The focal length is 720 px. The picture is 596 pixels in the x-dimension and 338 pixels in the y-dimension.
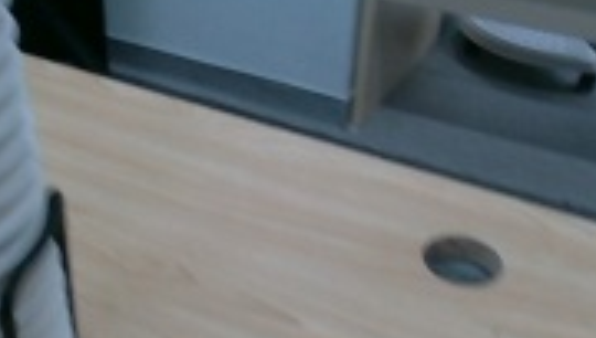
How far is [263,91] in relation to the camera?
185.0cm

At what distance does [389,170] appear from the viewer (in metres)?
0.552

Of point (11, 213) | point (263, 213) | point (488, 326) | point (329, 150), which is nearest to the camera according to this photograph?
point (11, 213)

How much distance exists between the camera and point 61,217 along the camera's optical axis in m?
0.275

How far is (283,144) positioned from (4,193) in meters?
0.356

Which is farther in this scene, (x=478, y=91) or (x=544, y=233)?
(x=478, y=91)

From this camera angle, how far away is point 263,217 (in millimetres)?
494

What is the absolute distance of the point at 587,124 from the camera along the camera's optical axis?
187.0 centimetres

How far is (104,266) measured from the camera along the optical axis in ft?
1.440

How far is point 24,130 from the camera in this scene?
0.790 ft

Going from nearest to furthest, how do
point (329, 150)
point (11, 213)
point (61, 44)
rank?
1. point (11, 213)
2. point (329, 150)
3. point (61, 44)

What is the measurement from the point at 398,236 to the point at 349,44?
1.256 meters

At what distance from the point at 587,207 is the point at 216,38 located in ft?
3.109

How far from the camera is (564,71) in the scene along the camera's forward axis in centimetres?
204.4

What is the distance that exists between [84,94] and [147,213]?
19.3 cm

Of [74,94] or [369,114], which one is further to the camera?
[369,114]

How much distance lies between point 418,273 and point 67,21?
138.7 cm

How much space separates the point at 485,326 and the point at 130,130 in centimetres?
31.7

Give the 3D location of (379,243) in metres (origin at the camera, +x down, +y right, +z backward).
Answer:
(0.050, 0.053, -0.478)

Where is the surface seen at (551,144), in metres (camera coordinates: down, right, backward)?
(-0.054, 0.597, -1.778)

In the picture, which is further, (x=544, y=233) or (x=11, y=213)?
(x=544, y=233)

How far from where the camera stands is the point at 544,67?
2.130 meters

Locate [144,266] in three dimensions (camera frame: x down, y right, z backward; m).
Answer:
(0.061, -0.096, -0.441)
